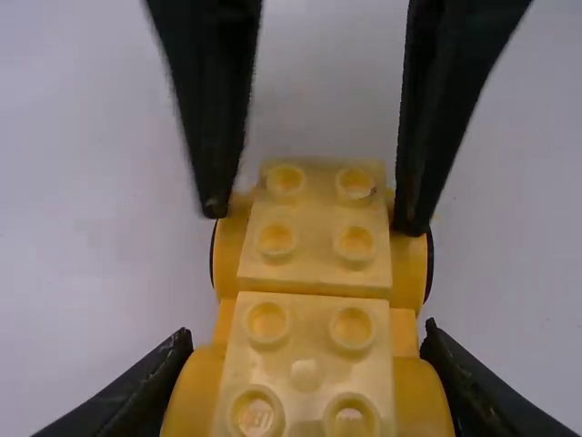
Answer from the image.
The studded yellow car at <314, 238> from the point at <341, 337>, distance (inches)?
About 0.9in
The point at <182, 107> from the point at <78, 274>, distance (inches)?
About 3.4in
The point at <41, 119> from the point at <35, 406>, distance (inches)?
About 5.6in
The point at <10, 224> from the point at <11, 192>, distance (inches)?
About 0.7in
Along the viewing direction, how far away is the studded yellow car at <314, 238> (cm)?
About 8.3cm
